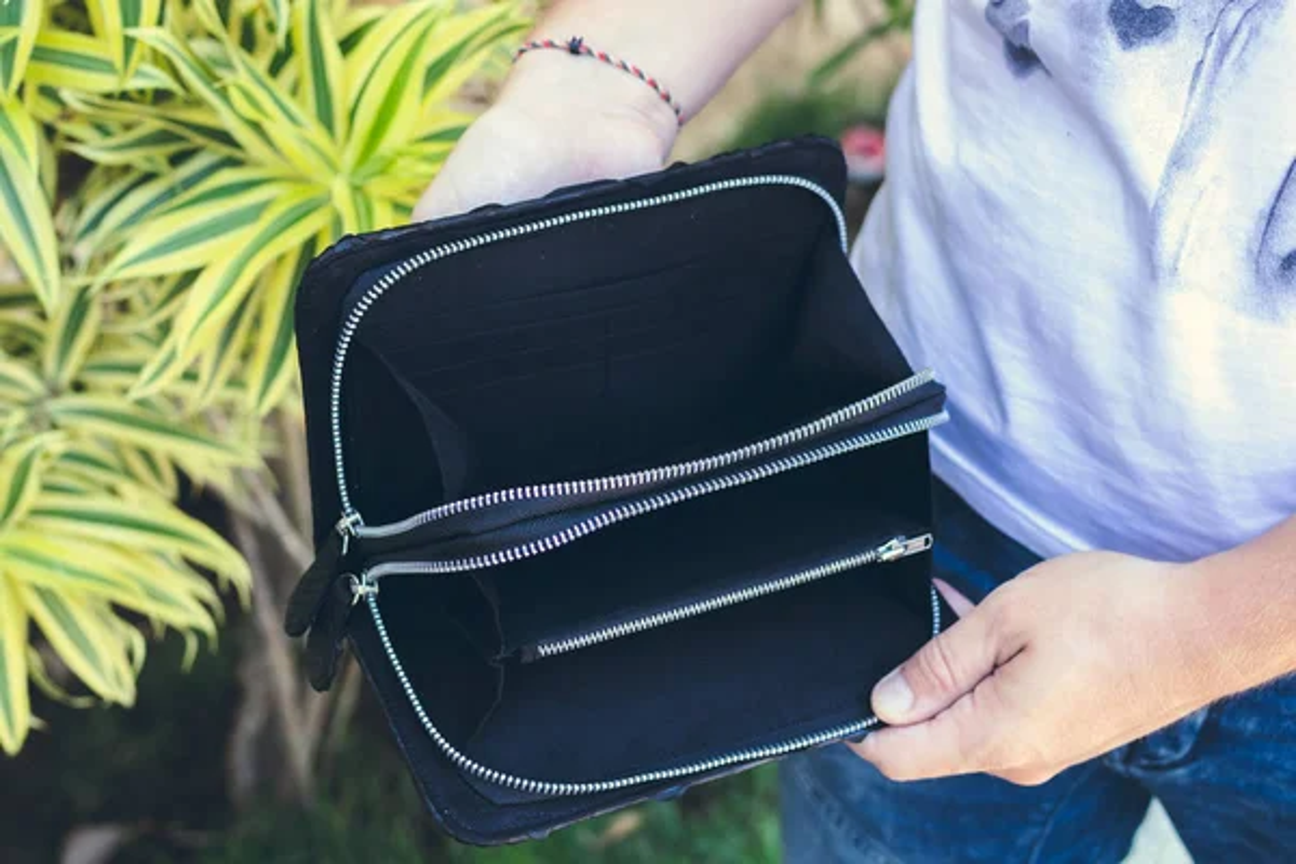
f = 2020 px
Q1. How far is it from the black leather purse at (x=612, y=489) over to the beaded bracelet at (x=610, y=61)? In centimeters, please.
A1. 17.3

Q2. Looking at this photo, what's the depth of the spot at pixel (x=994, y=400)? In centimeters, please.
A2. 71.8

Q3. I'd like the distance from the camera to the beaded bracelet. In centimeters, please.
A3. 73.1

